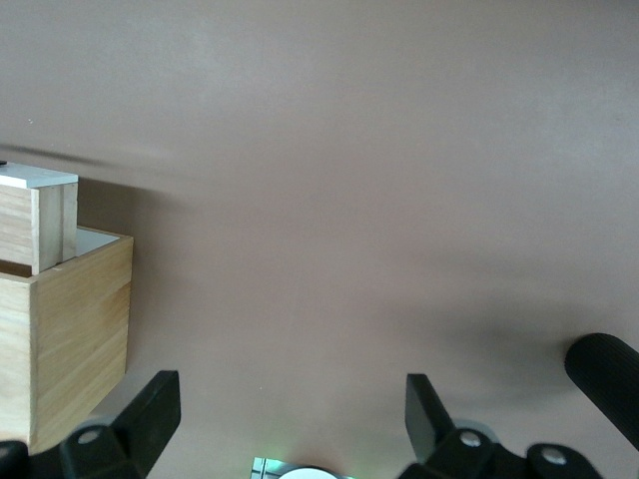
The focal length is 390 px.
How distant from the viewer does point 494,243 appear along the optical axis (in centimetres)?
56.0

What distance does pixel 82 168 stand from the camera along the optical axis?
1.878ft

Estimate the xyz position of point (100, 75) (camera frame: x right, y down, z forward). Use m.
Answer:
(-0.310, -0.232, 0.535)

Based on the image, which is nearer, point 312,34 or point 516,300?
point 312,34

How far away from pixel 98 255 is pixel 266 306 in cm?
24.8

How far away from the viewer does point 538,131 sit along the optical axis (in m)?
0.52

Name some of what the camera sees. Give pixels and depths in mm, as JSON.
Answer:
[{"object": "box", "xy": [70, 329], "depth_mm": 486}, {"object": "drawer", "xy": [41, 214], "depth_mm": 417}]

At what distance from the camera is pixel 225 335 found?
631 mm

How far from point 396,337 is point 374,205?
0.22 metres

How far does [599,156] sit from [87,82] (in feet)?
2.35

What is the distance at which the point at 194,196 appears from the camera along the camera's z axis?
1.878ft

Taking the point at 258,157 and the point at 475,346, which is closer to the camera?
the point at 258,157

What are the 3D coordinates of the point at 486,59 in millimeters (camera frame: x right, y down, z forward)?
(213, -236, 496)

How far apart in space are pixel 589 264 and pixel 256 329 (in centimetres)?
51.3

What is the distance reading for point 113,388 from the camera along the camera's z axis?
67.5 centimetres

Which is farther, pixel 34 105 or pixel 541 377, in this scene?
pixel 541 377

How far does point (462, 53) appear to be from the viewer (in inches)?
19.54

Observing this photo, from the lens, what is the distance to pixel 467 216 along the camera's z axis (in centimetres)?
55.2
